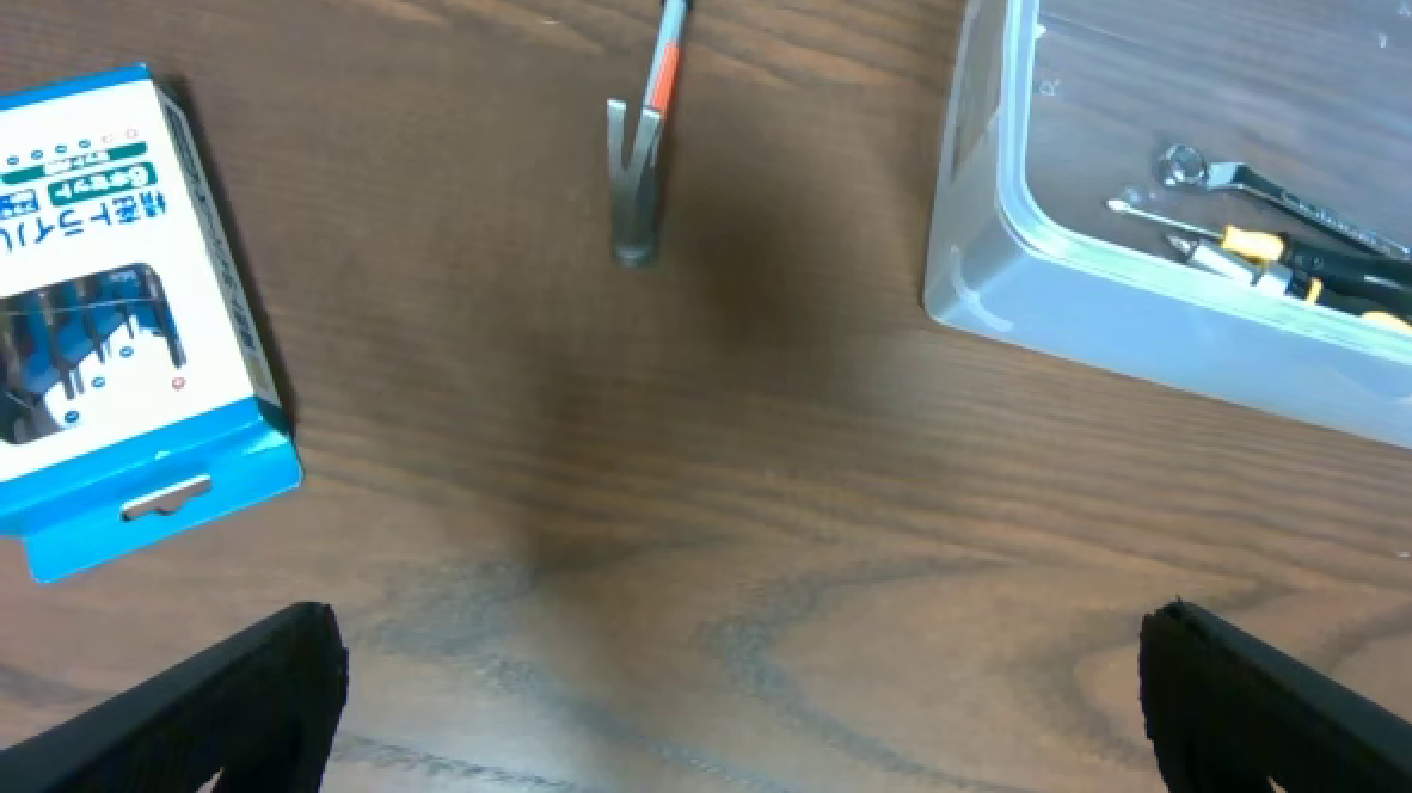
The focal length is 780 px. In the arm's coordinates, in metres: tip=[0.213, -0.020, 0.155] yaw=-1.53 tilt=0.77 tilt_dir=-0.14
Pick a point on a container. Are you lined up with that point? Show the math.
Container: pixel (1315, 53)
Spot straight below the gripper: (672, 616)
Error right in the picture ≈ 0.292 m
Error up in the picture ≈ 0.258 m
Picture right, in the arm's axes = (cos(yaw), sin(yaw)) = (cos(-1.53), sin(-1.53)) = (0.041, -0.999)
Picture up, in the arm's axes = (-sin(yaw), cos(yaw)) = (0.999, 0.041)
Move = error right × picture right + error up × picture up = 0.292 × (0.041, -0.999) + 0.258 × (0.999, 0.041) = (0.270, -0.281) m
Target = tip + move = (0.213, -0.020) + (0.270, -0.281) = (0.483, -0.301) m
Length of the move = √(0.270² + (-0.281)²) = 0.390 m
Lined up (within 0.02 m)? 0.390 ≥ 0.02, so no
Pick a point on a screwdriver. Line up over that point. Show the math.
Screwdriver: pixel (1403, 287)
Spot straight below the gripper: (672, 616)
Error right in the picture ≈ 0.293 m
Error up in the picture ≈ 0.131 m
Picture right, in the arm's axes = (cos(yaw), sin(yaw)) = (cos(-1.53), sin(-1.53)) = (0.041, -0.999)
Picture up, in the arm's axes = (-sin(yaw), cos(yaw)) = (0.999, 0.041)
Move = error right × picture right + error up × picture up = 0.293 × (0.041, -0.999) + 0.131 × (0.999, 0.041) = (0.143, -0.287) m
Target = tip + move = (0.213, -0.020) + (0.143, -0.287) = (0.356, -0.307) m
Length of the move = √(0.143² + (-0.287)²) = 0.321 m
Lined up before the move (within 0.02 m)? 0.321 ≥ 0.02, so no
